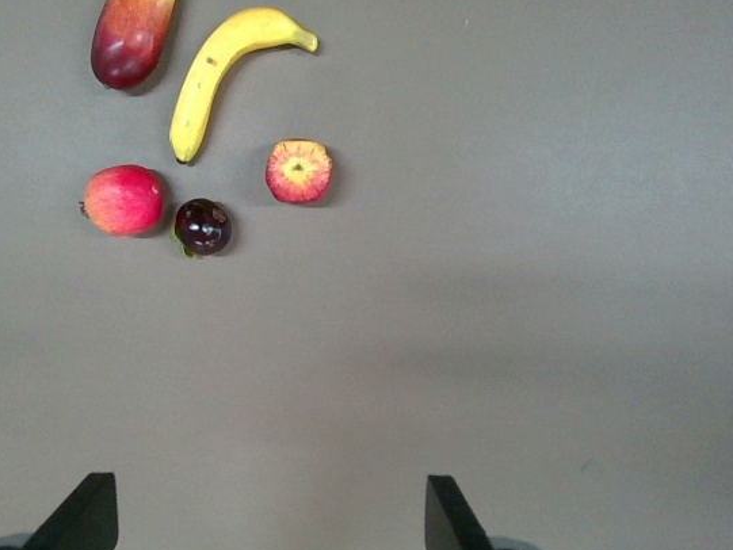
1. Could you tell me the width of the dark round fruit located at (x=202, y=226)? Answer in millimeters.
59 mm
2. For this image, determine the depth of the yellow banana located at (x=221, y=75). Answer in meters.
0.542 m
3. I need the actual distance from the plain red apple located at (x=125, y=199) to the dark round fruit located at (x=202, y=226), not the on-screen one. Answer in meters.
0.081 m
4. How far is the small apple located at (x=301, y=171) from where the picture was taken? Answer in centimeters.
52.1 cm
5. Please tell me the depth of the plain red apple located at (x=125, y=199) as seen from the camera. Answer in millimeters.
527 mm
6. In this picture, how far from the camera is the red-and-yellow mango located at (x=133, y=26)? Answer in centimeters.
51.1 cm
